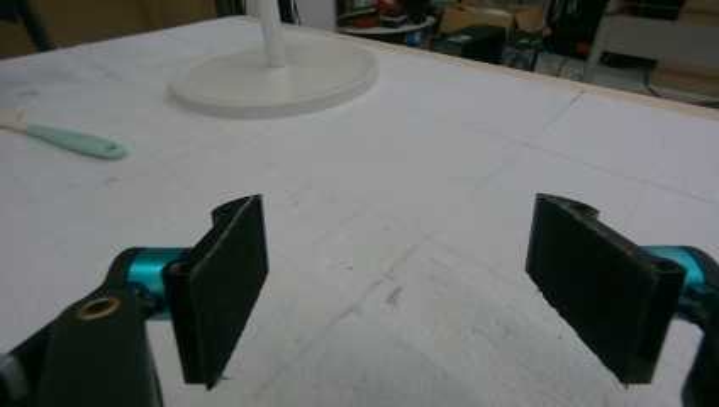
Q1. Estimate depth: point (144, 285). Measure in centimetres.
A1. 7.2 cm

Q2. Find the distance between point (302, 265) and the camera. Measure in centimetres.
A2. 17.1 cm

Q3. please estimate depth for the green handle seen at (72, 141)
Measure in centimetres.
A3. 27.4 cm

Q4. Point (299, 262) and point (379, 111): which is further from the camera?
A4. point (379, 111)

